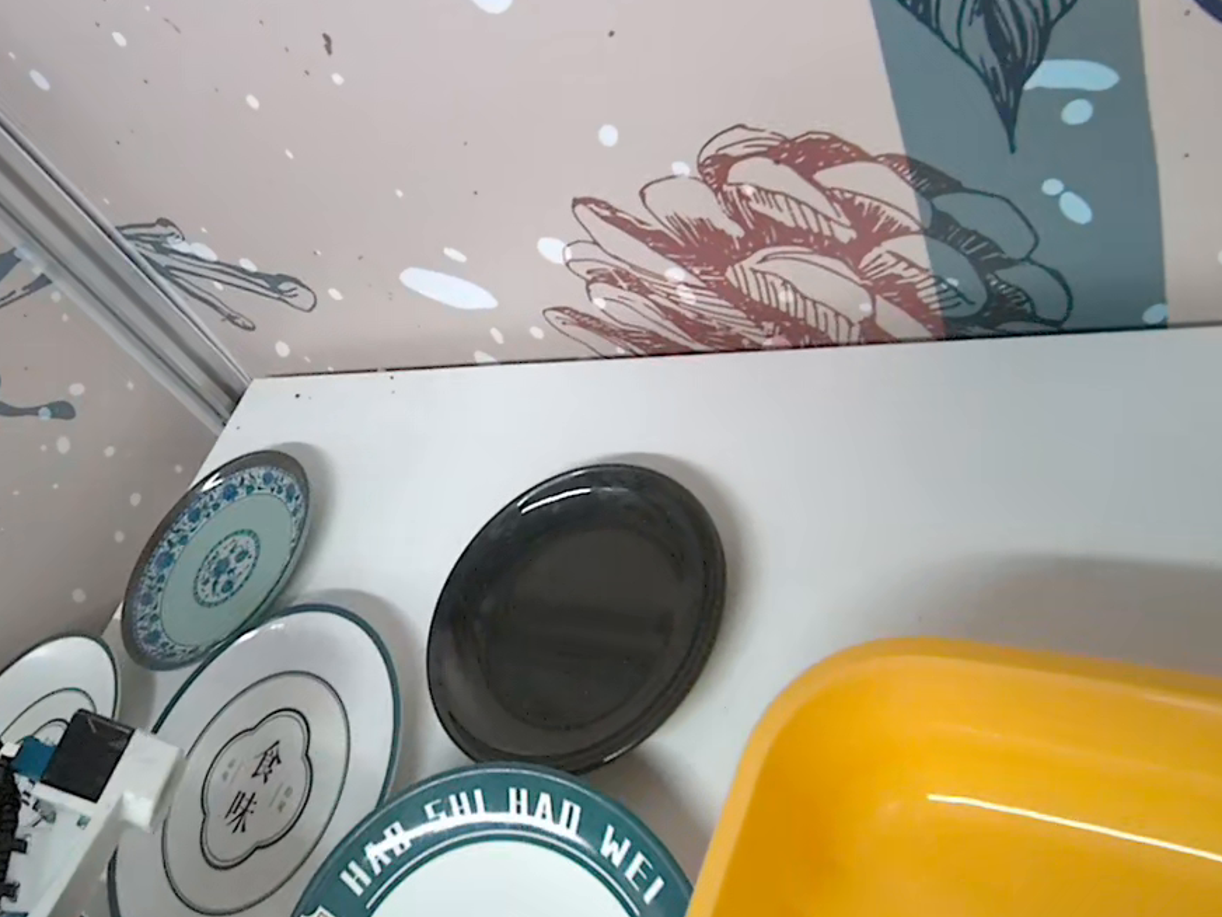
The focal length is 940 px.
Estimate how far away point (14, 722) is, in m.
0.626
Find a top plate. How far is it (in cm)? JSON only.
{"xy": [223, 551], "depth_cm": 62.0}
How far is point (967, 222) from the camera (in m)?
0.407
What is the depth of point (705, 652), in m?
0.386
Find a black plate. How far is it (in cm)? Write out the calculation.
Position in the image: (578, 616)
Edges: (557, 767), (594, 465)
Apparent span = √((594 - 557)² + (767 - 465)²) = 304 px
Actual span ≈ 14.1 cm
Distance = focal length × actual span / apparent span = 940 × 14.1 / 304 = 43.6 cm
